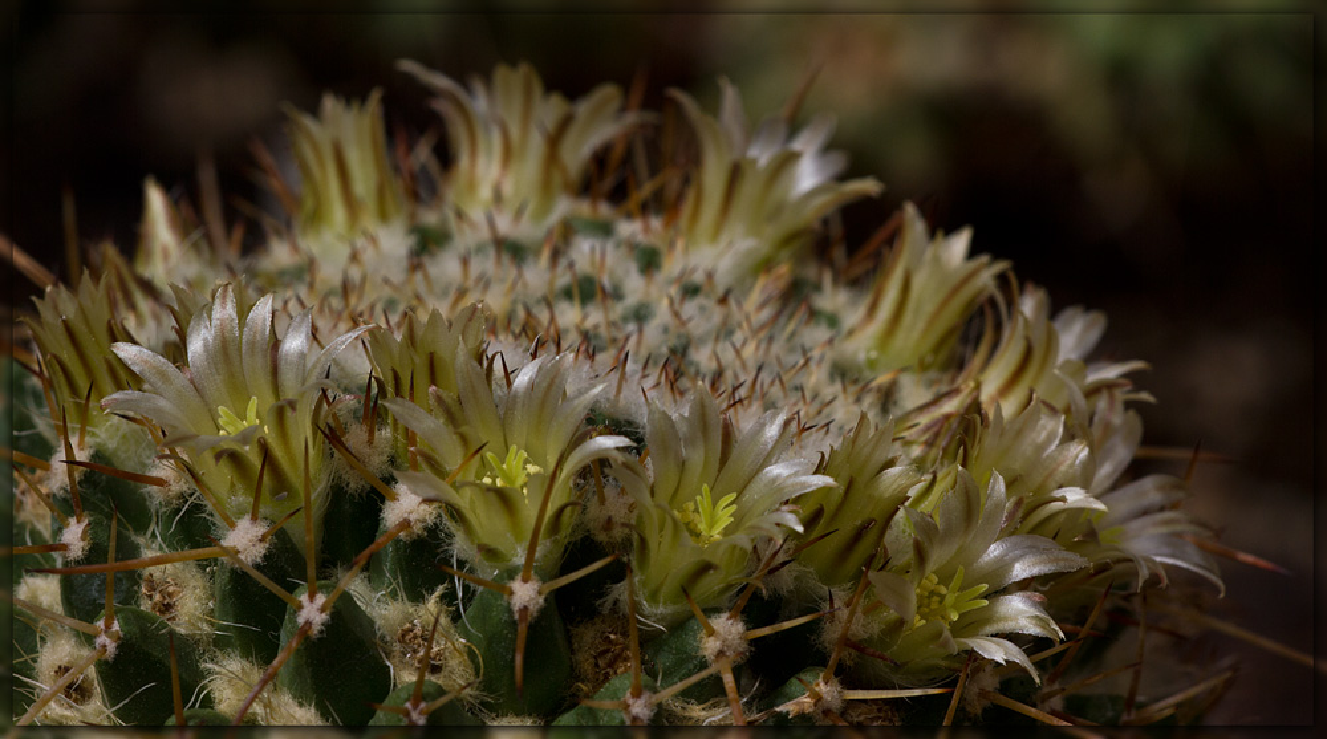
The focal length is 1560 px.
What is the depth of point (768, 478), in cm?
11.9
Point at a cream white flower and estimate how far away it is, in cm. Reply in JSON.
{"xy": [240, 401], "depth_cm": 12.2}
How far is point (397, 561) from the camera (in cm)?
12.1
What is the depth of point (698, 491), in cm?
12.1
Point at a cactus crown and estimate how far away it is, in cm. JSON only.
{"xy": [564, 443], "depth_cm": 11.8}
